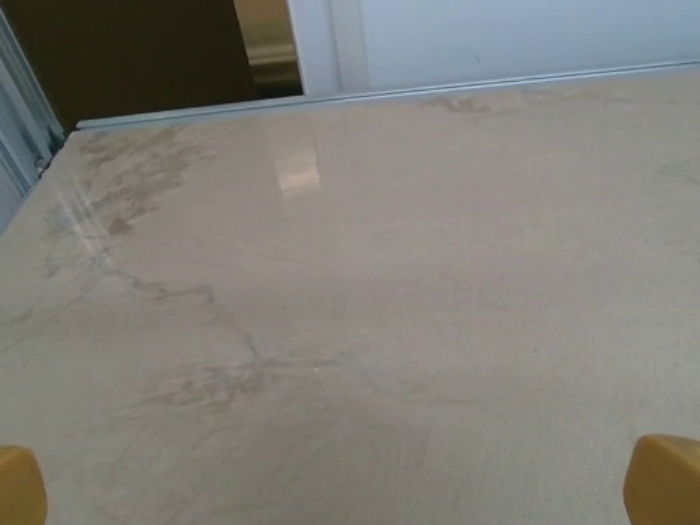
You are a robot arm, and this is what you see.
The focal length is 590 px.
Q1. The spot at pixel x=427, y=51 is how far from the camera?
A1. approximately 54 centimetres

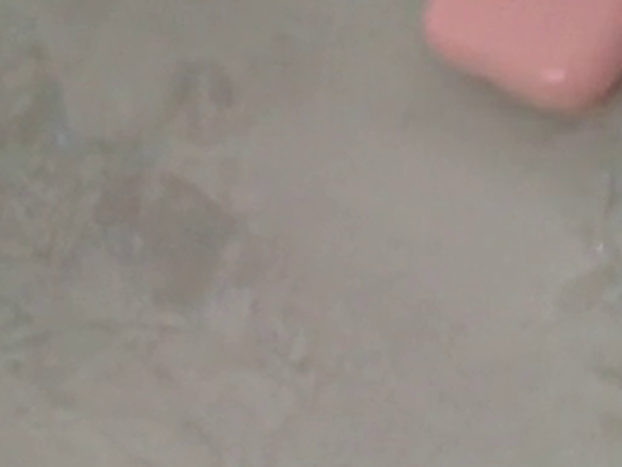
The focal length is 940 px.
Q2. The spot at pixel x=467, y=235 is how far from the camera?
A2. approximately 26 centimetres

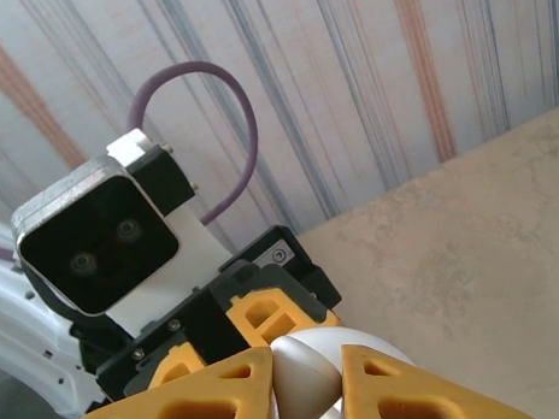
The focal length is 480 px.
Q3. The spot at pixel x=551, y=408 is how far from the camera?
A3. approximately 42 centimetres

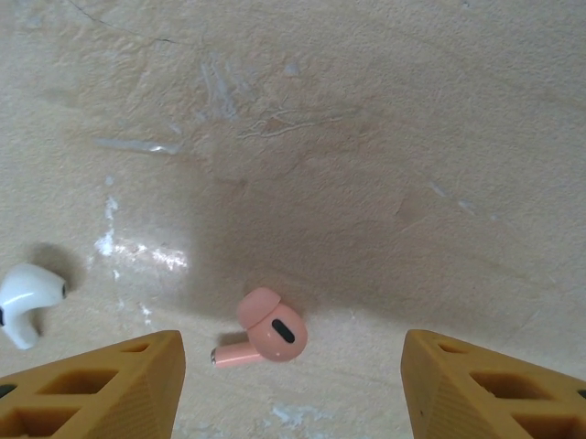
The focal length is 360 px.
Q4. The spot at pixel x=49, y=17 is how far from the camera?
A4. approximately 9 centimetres

